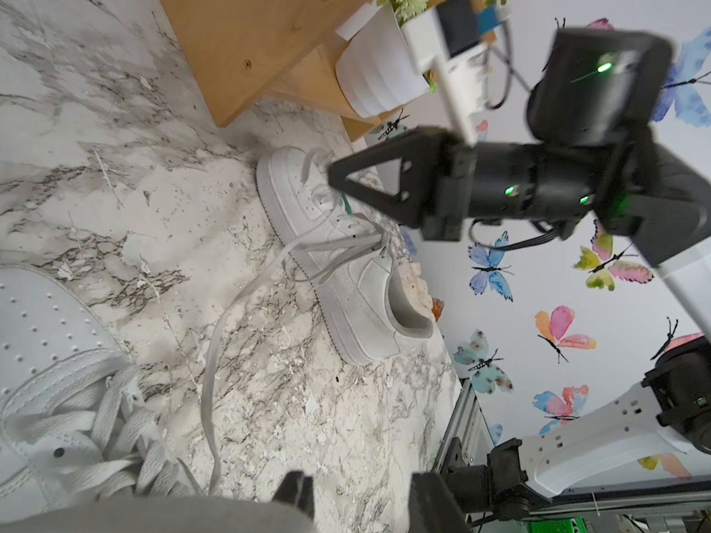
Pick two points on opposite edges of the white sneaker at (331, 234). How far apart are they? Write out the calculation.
Physical size ≈ 26.5 cm
Endpoints: (286, 147), (394, 354)
Size in pixels = √((394 − 286)² + (354 − 147)²) = 233 px
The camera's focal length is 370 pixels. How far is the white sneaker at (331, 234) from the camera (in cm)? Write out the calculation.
Distance from the camera = focal length × physical size / size in pixels = 370 × 26.5 / 233 = 42.1 cm
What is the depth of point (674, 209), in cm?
23.6
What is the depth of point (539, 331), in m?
0.801
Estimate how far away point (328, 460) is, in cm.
40.3
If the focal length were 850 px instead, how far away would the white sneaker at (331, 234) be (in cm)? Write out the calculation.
Distance from the camera = focal length × physical size / size in pixels = 850 × 26.5 / 233 = 96.7 cm
